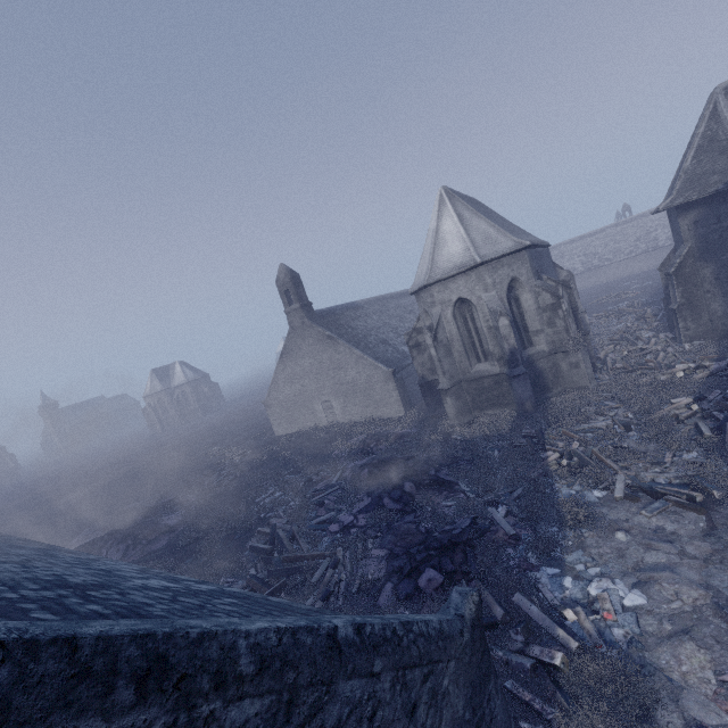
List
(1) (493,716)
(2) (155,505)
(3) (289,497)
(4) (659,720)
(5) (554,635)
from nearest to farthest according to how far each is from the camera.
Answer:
(1) (493,716) → (4) (659,720) → (5) (554,635) → (3) (289,497) → (2) (155,505)

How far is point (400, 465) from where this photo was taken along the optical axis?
15.4m

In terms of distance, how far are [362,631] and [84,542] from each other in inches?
1012

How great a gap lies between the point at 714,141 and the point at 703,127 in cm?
123

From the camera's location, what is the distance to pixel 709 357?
15641mm

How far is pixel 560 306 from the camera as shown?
56.2 feet

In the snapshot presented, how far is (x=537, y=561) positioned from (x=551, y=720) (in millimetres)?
3346

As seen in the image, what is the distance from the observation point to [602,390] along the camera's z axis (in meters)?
16.7

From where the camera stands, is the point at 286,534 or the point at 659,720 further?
the point at 286,534

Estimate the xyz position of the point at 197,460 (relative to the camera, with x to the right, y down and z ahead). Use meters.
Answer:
(-15.49, 8.94, 33.84)

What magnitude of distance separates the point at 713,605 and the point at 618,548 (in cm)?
189

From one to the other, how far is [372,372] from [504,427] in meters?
10.8

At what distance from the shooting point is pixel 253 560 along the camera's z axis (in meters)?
12.9

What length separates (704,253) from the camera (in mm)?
17859

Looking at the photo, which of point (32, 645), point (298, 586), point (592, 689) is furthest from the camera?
point (298, 586)

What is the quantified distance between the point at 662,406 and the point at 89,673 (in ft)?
55.4

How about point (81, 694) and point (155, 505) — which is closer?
point (81, 694)

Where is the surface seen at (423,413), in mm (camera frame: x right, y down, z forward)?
(3891, 3224, 23719)

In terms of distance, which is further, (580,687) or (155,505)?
(155,505)

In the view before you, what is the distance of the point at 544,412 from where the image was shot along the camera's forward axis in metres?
16.4

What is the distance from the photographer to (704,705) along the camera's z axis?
5.16 meters

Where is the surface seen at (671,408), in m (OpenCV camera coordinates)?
(10.63, 1.55, 12.57)

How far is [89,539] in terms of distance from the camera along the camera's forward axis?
21.1 metres
